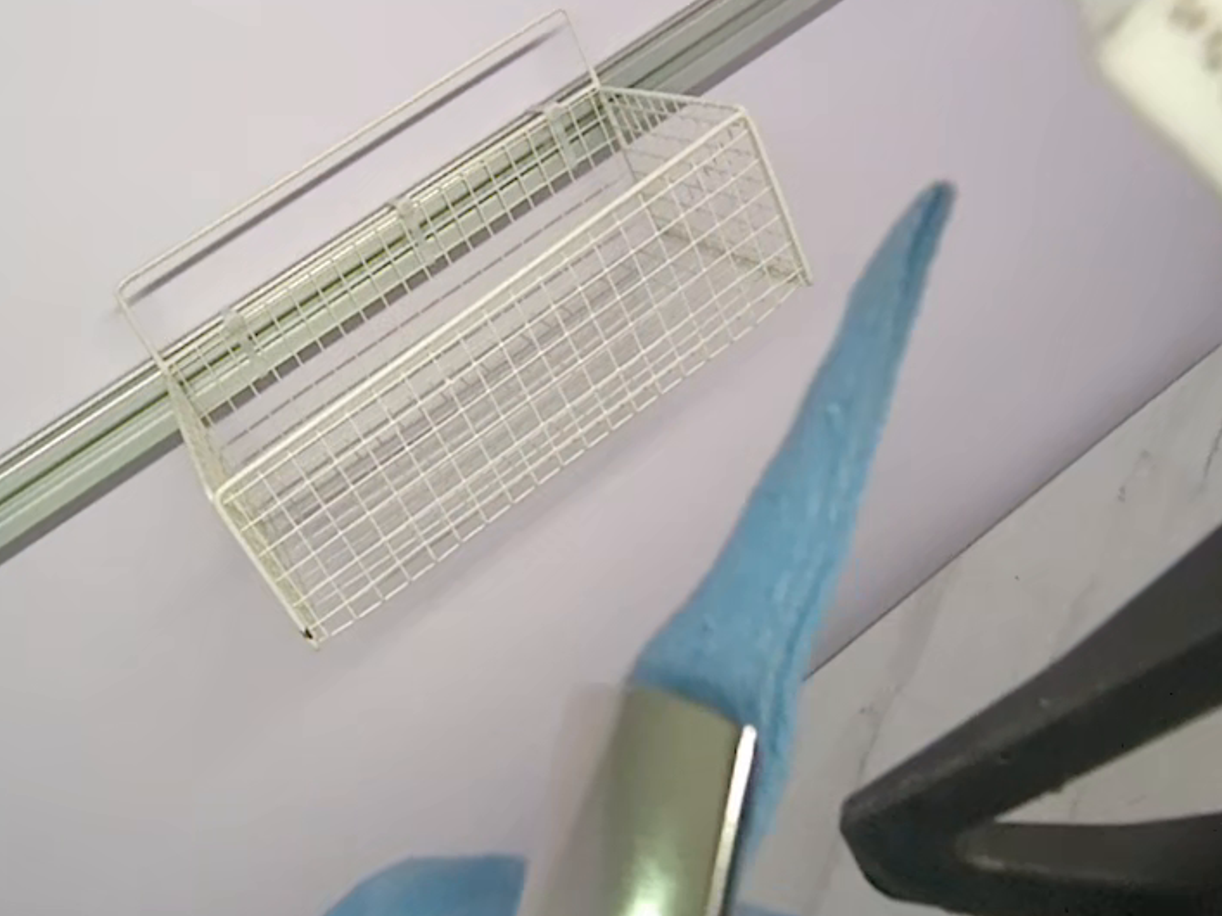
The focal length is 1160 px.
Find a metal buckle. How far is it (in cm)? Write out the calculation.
Pixel: (643, 870)
Edge pixels: (555, 844), (733, 880)
Apparent size = √((733 - 555)² + (880 - 844)²) = 182 px
Real size ≈ 1.2 cm
Depth = focal length · real size / apparent size = 1160 · 1.2 / 182 = 7.6 cm
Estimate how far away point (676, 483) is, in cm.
71.9
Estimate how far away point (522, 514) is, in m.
0.685
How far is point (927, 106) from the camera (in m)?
0.710
